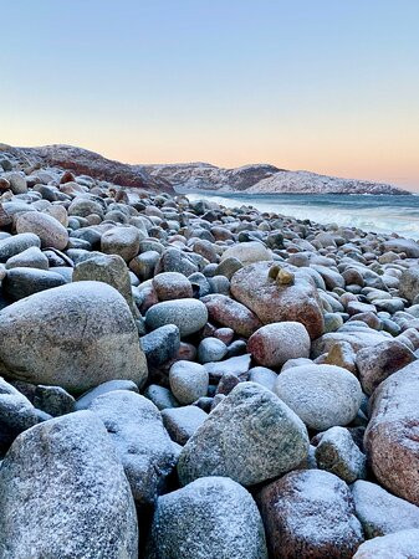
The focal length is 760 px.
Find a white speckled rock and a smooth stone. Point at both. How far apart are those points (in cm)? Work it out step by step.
White speckled rock: at (321, 394), depth ≈ 335.8 cm
Smooth stone: at (245, 439), depth ≈ 286.9 cm
Difference in the image plane ≈ 36.9 cm
Depth difference = 335.8 - 286.9 = 48.9 cm
Total distance = sqrt(difference in the image plane^2 + depth difference^2) = sqrt(36.9^2 + 48.9^2) = 61.3 cm
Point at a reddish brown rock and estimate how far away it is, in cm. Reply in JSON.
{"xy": [279, 297], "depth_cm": 458.7}
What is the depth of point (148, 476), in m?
2.708
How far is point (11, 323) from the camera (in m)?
3.464
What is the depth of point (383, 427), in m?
3.117
